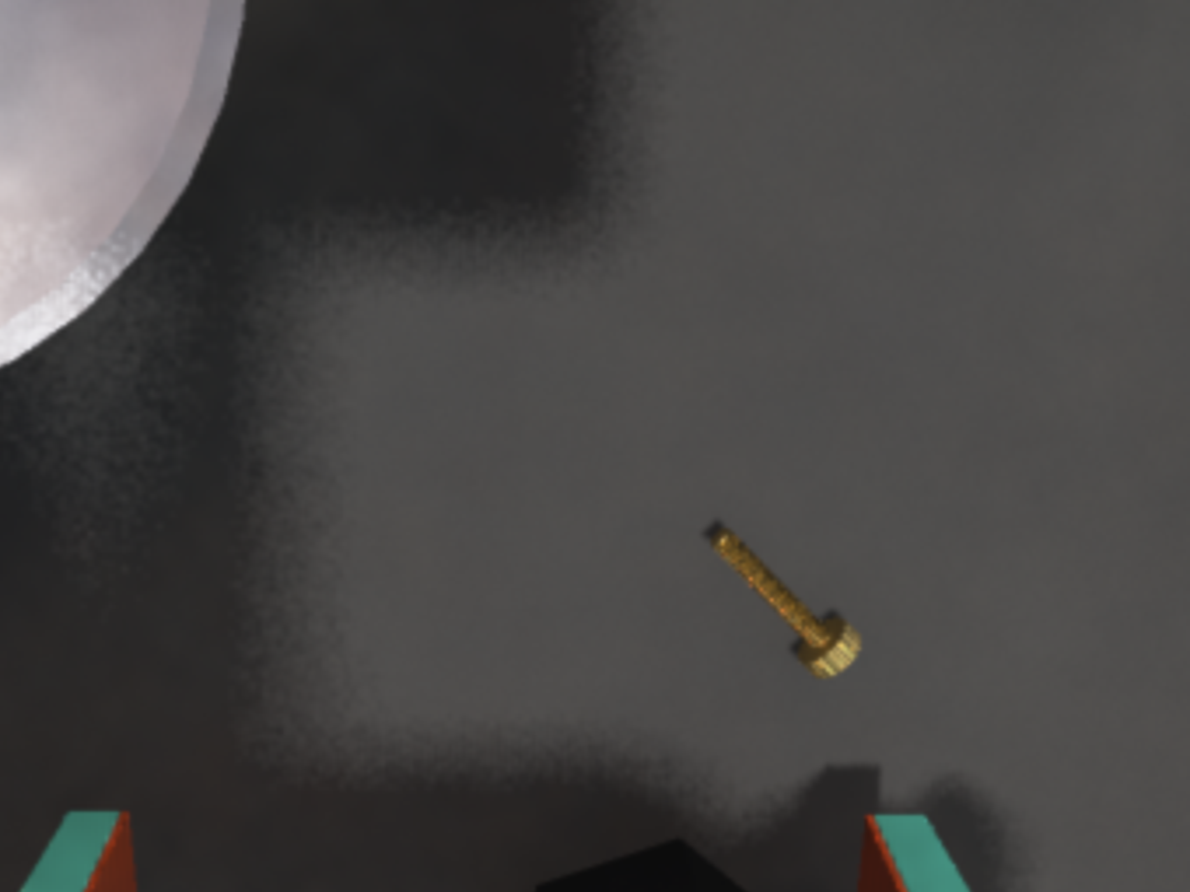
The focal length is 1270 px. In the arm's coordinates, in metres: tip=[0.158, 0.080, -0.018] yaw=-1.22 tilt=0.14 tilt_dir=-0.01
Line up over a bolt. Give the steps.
Bolt: pixel (817, 634)
Going straight down, the gripper lands at: (494, 831)
Offset right in the image ≈ 0.037 m
Offset up in the image ≈ 0.027 m
Image right, in the arm's axes = (cos(yaw), sin(yaw)) = (cos(-1.22), sin(-1.22)) = (0.344, -0.939)
Image up, in the arm's axes = (-sin(yaw), cos(yaw)) = (0.939, 0.344)
Move = offset right × image right + offset up × image up = 0.037 × (0.344, -0.939) + 0.027 × (0.939, 0.344) = (0.038, -0.025) m
Goal = tip + move = (0.158, 0.080) + (0.038, -0.025) = (0.196, 0.055) m
Length of the move = √(0.038² + (-0.025)²) = 0.045 m
Already lined up (within 0.02 m)? 0.045 ≥ 0.02, so no
